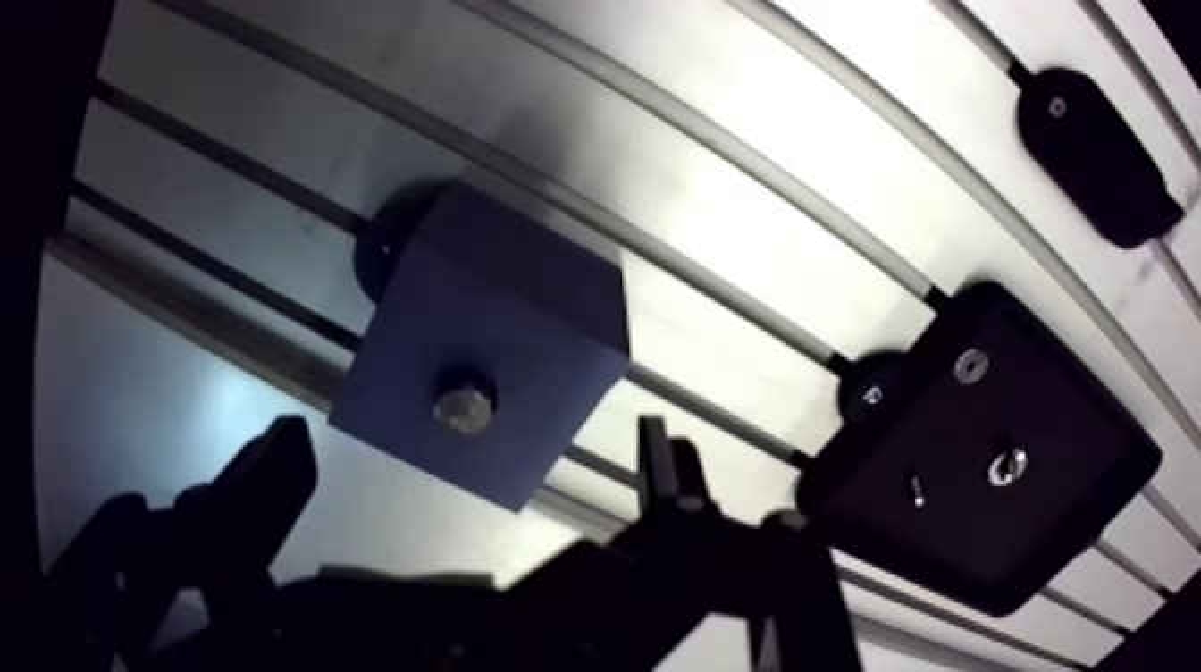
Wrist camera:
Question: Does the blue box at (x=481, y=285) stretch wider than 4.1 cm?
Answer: yes

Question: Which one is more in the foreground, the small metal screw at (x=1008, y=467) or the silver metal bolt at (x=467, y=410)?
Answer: silver metal bolt

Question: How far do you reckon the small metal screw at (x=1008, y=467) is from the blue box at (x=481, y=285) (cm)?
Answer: 28.8

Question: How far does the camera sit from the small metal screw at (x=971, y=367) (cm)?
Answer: 28.3

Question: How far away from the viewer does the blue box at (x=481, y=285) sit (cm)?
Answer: 19.5

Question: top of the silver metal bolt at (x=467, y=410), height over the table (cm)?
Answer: 8.1

